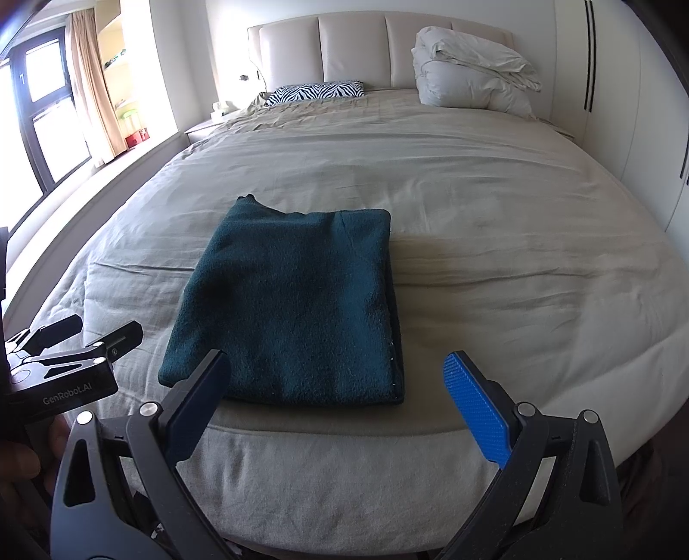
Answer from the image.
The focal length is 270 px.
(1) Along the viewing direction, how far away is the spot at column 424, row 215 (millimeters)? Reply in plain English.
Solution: It's roughly 374mm from the lens.
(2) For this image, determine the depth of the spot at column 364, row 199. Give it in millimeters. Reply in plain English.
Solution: Close to 414mm.
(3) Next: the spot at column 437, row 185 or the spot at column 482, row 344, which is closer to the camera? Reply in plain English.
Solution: I'd say the spot at column 482, row 344.
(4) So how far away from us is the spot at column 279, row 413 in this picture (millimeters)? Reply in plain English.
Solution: 197mm.
